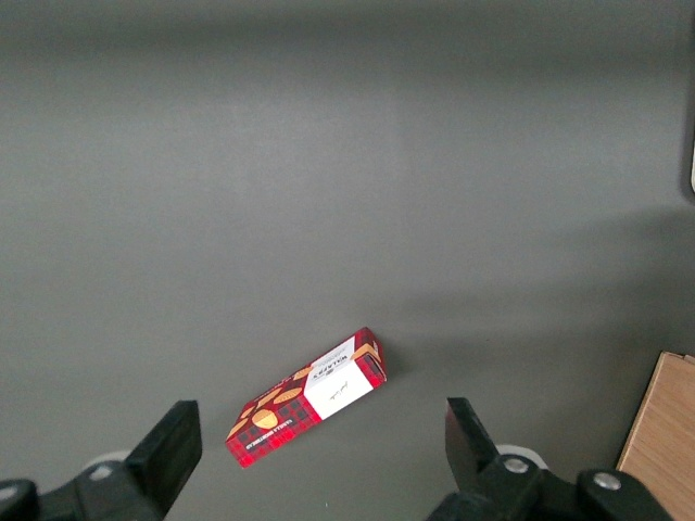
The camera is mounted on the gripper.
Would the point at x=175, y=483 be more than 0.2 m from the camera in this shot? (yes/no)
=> No
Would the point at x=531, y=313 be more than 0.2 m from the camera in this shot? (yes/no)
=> Yes
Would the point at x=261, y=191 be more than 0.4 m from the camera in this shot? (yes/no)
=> Yes
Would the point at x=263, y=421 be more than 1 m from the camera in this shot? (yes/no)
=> No
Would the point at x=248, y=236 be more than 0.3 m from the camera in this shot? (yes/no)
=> Yes
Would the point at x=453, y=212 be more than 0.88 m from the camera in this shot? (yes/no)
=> No
